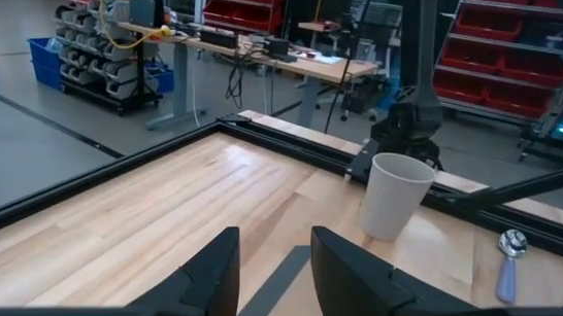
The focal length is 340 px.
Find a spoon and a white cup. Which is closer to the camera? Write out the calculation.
Spoon: at (514, 243), depth ≈ 50.0 cm
White cup: at (401, 179), depth ≈ 42.5 cm
Compare the depths: 42.5 < 50.0
Closer to the camera: white cup
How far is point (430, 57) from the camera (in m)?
0.534
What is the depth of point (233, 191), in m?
0.555
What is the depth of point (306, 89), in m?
2.452
